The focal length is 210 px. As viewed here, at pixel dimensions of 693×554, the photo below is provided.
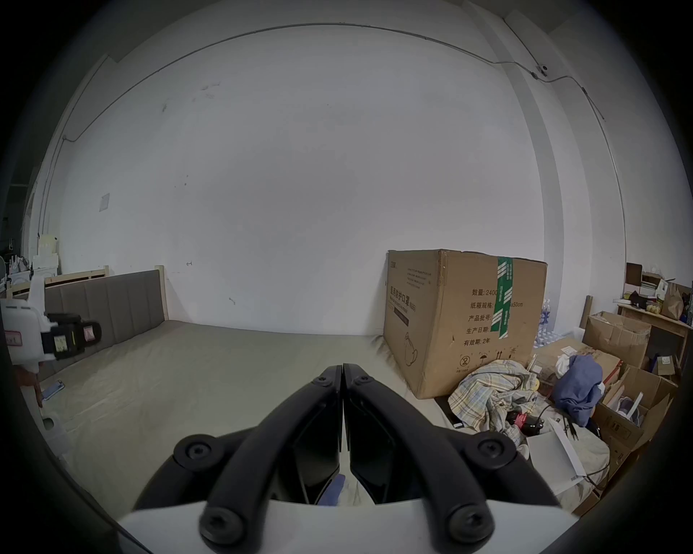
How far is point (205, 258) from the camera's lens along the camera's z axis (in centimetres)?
108.3

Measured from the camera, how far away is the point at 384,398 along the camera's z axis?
71mm

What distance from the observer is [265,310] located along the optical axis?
113.8 centimetres

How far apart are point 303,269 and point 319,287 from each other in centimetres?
13.7

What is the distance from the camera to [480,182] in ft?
3.620

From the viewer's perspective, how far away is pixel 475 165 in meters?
1.086

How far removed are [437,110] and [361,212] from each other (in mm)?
985

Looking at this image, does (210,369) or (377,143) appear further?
(377,143)

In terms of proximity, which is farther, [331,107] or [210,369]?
[331,107]

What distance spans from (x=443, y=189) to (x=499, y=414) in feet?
3.903

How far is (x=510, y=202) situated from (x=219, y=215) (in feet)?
6.535

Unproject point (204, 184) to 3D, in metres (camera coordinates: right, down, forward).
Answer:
(-0.918, -0.603, 1.025)

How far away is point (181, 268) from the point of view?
107.8 cm

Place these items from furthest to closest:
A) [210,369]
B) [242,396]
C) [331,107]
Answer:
[331,107] > [210,369] > [242,396]

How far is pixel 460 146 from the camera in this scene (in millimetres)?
1067

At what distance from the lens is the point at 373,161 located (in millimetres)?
1067

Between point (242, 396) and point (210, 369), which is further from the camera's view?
point (210, 369)

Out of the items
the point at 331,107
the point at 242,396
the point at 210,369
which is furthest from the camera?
the point at 331,107

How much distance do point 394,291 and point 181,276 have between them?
134.5 centimetres

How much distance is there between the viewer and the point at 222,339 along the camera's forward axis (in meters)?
0.933

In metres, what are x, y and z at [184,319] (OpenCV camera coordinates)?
(-1.117, 0.290, 1.113)

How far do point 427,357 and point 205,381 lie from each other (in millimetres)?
773

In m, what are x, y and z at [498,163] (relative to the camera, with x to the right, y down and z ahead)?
(1.124, -0.845, 1.088)
